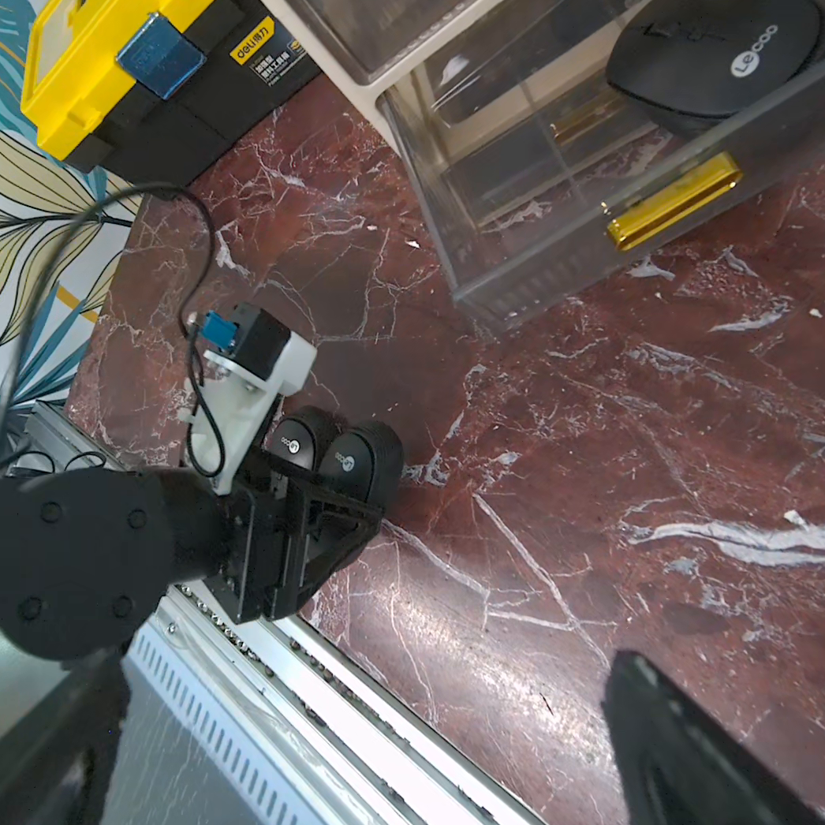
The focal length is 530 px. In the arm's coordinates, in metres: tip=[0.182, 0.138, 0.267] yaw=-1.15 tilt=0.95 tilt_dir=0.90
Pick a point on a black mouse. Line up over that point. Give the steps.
Black mouse: at (717, 42)
Spot straight below the gripper: (613, 612)
Offset right in the image ≈ 0.093 m
Offset up in the image ≈ 0.218 m
Image right, in the arm's axes = (cos(yaw), sin(yaw)) = (cos(-1.15), sin(-1.15)) = (0.408, -0.913)
Image up, in the arm's axes = (-sin(yaw), cos(yaw)) = (0.913, 0.408)
Move = offset right × image right + offset up × image up = 0.093 × (0.408, -0.913) + 0.218 × (0.913, 0.408) = (0.237, 0.004) m
New position = tip + move = (0.182, 0.138) + (0.237, 0.004) = (0.419, 0.142) m
Length of the move = √(0.237² + 0.004²) = 0.237 m
Lined up to begin with (within 0.02 m)? 0.237 ≥ 0.02, so no
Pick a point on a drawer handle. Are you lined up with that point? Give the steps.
Drawer handle: at (712, 177)
Spot straight below the gripper: (613, 612)
Offset right in the image ≈ 0.079 m
Offset up in the image ≈ 0.153 m
Image right, in the arm's axes = (cos(yaw), sin(yaw)) = (cos(-1.15), sin(-1.15)) = (0.408, -0.913)
Image up, in the arm's axes = (-sin(yaw), cos(yaw)) = (0.913, 0.408)
Move = offset right × image right + offset up × image up = 0.079 × (0.408, -0.913) + 0.153 × (0.913, 0.408) = (0.172, -0.010) m
New position = tip + move = (0.182, 0.138) + (0.172, -0.010) = (0.354, 0.128) m
Length of the move = √(0.172² + (-0.010)²) = 0.172 m
Lined up (within 0.02 m)? 0.172 ≥ 0.02, so no
